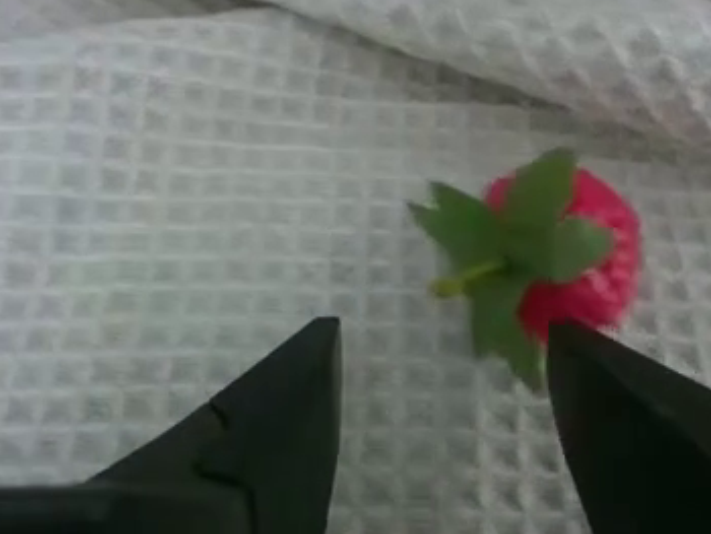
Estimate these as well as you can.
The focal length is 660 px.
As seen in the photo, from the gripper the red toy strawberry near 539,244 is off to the right.
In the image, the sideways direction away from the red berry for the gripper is left.
